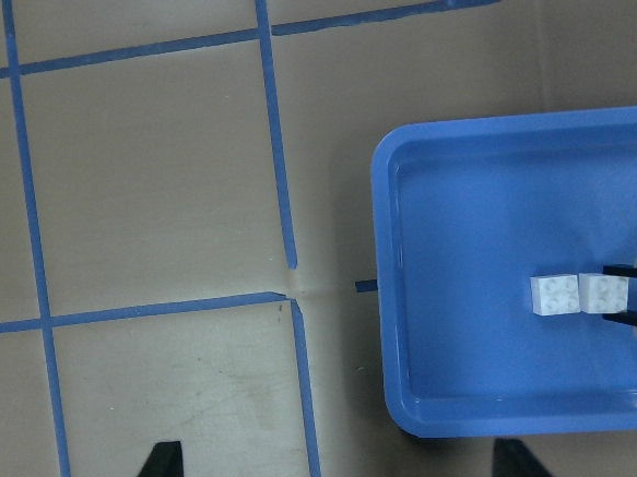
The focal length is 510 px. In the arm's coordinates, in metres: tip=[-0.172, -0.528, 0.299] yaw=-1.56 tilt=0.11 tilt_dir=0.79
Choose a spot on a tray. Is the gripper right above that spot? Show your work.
Tray: pixel (397, 329)
Where the gripper would land: (340, 316)
Offset right in the picture ≈ 0.048 m
Offset up in the picture ≈ -0.008 m
Picture right, in the arm's axes = (cos(yaw), sin(yaw)) = (cos(-1.56), sin(-1.56)) = (0.011, -1.000)
Picture up, in the arm's axes = (-sin(yaw), cos(yaw)) = (1.000, 0.011)
Move = offset right * picture right + offset up * picture up = 0.048 * (0.011, -1.000) + (-0.008) * (1.000, 0.011) = (-0.007, -0.048) m
Goal = tip + move = (-0.172, -0.528) + (-0.007, -0.048) = (-0.179, -0.576) m
Length of the move = sqrt((-0.007)^2 + (-0.048)^2) = 0.049 m
Lined up (within 0.02 m)? 0.049 >= 0.02, so no
